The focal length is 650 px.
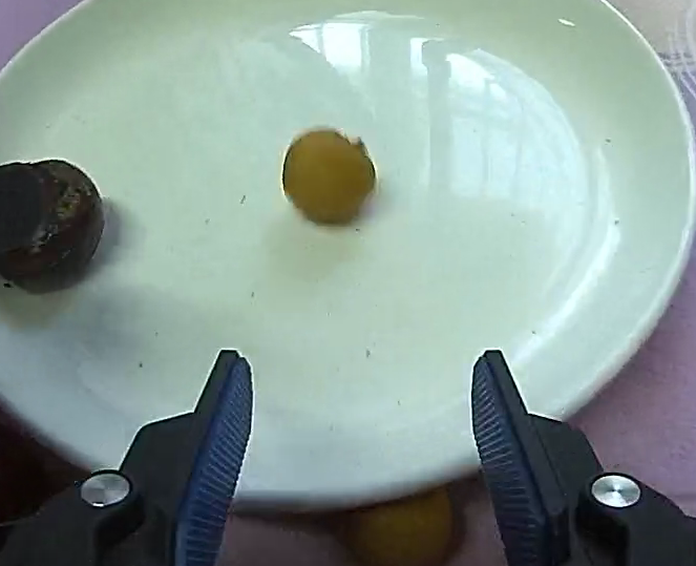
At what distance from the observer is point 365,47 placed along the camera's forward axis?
25.2cm

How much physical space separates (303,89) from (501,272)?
0.110 m

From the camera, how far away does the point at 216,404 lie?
104mm

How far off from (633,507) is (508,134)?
6.57 inches

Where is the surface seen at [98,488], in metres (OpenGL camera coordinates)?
(-0.033, -0.028, -0.080)

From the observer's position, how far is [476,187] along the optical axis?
8.23 inches

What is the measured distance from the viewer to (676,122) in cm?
18.2

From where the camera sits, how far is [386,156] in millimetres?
221

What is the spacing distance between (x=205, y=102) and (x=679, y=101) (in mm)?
176

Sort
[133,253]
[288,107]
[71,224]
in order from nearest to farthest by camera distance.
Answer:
1. [71,224]
2. [133,253]
3. [288,107]

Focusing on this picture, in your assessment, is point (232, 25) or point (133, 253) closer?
point (133, 253)

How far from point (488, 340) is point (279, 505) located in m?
0.078

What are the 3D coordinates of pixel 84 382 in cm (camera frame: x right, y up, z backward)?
(-7.5, -3.0, -17.4)

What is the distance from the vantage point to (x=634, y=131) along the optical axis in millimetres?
197

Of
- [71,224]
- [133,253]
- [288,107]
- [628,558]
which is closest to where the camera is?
[628,558]

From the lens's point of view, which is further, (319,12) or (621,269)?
(319,12)

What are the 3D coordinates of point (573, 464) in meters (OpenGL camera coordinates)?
(0.033, -0.027, -0.088)

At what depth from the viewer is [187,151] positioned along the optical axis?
23.0 cm

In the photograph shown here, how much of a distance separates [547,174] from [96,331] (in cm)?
15.4

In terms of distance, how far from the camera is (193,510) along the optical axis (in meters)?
0.084

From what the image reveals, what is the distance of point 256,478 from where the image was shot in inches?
5.52

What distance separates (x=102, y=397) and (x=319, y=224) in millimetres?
86

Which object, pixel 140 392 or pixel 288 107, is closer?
pixel 140 392
